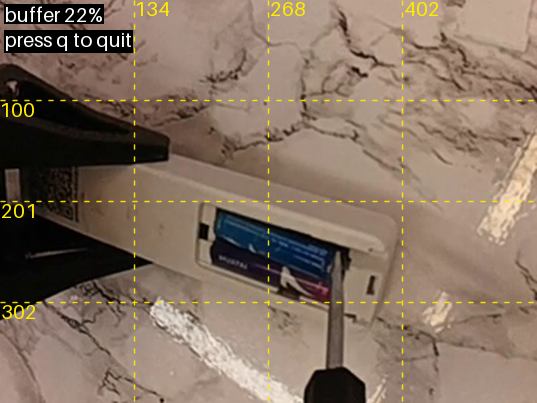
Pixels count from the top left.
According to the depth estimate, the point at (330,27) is 19.7 centimeters from the camera.
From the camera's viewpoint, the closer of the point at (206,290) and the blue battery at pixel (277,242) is the blue battery at pixel (277,242).
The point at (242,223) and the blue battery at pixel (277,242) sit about 1.3 centimeters from each other.
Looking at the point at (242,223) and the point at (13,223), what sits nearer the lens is the point at (242,223).
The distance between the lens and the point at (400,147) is 18.2 centimeters.
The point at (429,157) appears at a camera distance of 17.8 centimeters.
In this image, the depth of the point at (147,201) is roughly 18.1 centimeters.
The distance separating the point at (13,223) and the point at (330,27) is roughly 14.8 centimeters.
